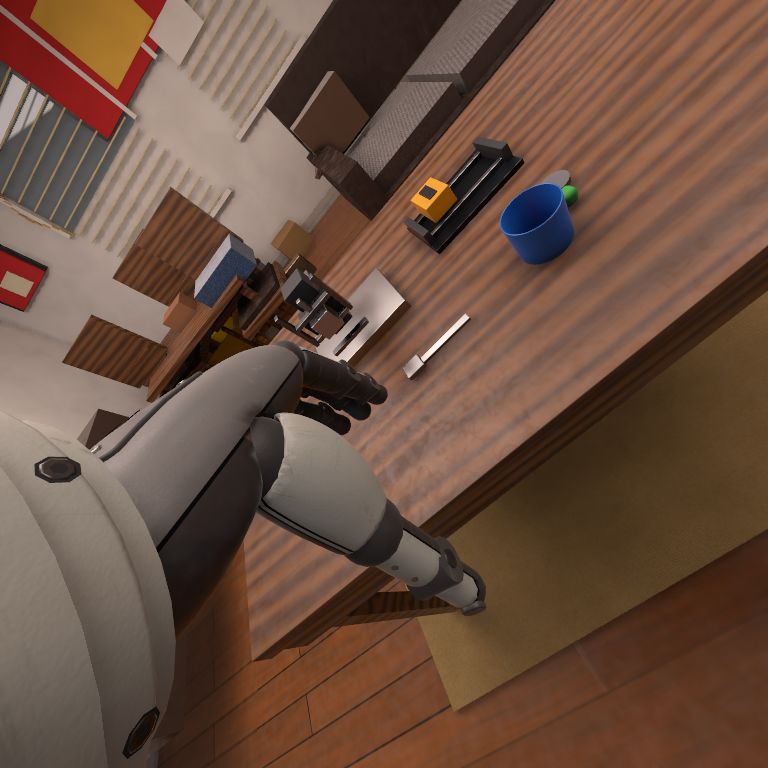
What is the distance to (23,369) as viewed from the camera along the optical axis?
3.09m

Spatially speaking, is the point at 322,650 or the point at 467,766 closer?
the point at 467,766

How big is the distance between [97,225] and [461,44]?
3.30m

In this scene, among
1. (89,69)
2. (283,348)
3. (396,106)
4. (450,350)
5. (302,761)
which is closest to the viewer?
(283,348)

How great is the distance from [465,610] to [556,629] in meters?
1.26

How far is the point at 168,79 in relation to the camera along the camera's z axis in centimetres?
268.7

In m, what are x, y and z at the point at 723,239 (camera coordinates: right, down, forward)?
(0.448, -0.191, 0.448)

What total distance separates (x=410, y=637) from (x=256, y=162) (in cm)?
385.1

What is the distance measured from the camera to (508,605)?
1.15 metres

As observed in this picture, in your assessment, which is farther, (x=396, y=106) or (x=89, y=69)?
(x=89, y=69)

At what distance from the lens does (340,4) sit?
205.0 centimetres

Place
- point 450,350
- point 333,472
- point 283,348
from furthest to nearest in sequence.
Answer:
point 450,350
point 283,348
point 333,472

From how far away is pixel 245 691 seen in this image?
1.78m

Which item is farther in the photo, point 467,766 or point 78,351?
point 78,351

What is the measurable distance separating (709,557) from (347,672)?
4.569ft

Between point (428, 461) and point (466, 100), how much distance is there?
85.31 inches

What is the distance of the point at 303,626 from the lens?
0.67m

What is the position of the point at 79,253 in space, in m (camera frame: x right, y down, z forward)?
(-2.842, -1.218, 3.169)

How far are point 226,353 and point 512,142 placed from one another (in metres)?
2.94

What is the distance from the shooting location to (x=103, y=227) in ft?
10.21

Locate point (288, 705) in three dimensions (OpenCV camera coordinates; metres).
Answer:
(-0.444, 1.493, 1.577)

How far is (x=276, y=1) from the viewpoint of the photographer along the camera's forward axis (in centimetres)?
263.3

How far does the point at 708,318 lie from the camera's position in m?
0.48
